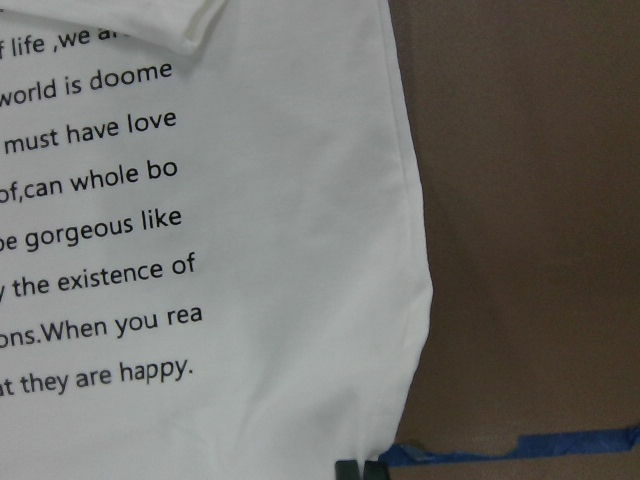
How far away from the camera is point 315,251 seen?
0.20m

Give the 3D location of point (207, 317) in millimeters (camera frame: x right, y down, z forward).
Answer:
(-51, 35, 206)

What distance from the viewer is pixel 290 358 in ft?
0.66

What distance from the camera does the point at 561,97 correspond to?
0.651 feet

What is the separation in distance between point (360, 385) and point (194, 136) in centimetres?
12.9

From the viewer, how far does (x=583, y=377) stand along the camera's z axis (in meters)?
0.20

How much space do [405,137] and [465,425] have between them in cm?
12.7

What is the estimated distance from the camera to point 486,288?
0.655ft

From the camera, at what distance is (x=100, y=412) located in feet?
0.69

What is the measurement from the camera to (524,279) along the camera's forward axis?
19.9 cm

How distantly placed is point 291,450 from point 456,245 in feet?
0.36

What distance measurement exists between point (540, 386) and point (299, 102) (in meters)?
0.16

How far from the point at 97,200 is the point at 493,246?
177 millimetres

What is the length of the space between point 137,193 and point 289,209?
6.9 cm

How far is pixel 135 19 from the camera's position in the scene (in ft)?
0.68

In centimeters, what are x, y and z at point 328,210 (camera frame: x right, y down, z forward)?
(0.3, -1.2, 20.3)

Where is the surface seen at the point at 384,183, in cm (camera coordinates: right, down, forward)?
(2.8, -2.4, 20.1)

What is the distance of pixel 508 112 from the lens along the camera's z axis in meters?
0.20
